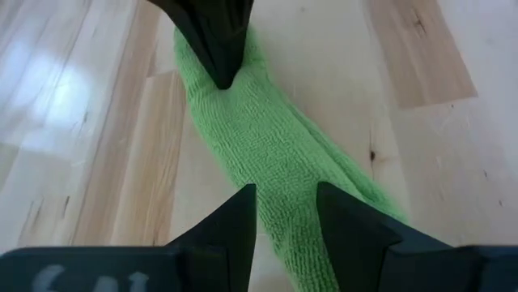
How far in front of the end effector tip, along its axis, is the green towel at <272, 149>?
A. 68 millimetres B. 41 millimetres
B
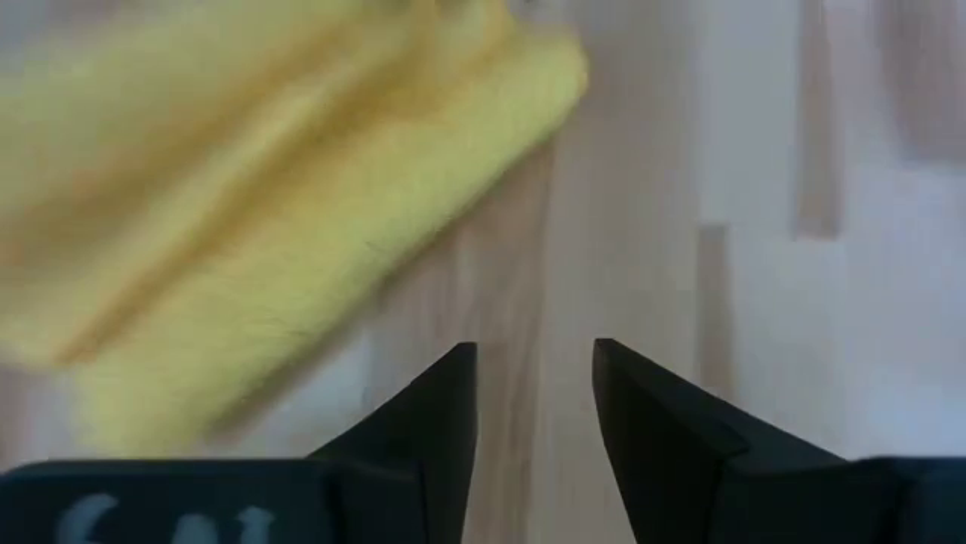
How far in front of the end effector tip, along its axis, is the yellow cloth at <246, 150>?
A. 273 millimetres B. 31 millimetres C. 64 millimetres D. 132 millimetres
B
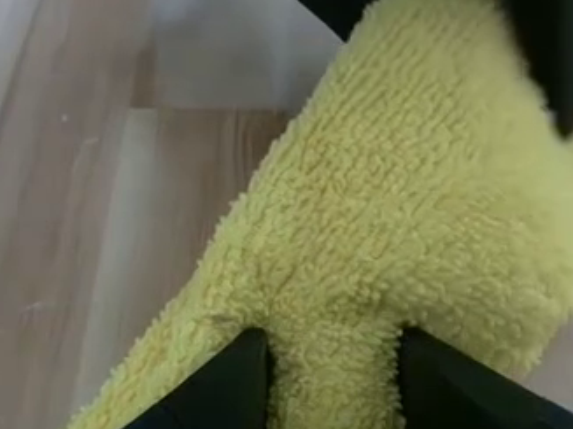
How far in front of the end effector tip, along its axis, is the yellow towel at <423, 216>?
11 millimetres
